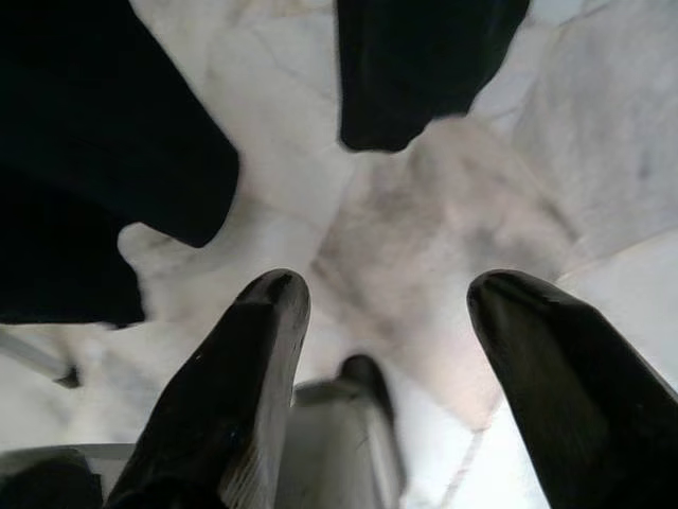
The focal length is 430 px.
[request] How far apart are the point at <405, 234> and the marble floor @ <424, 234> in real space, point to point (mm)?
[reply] approx 27 mm
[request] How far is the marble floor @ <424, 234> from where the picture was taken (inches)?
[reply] About 23.6 in from the camera.
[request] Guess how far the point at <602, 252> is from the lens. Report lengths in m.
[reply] The depth is 0.559 m.
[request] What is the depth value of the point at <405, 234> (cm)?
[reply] Roughly 60.5 cm.
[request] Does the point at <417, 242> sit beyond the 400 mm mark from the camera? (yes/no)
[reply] yes
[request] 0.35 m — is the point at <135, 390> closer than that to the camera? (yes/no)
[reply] no
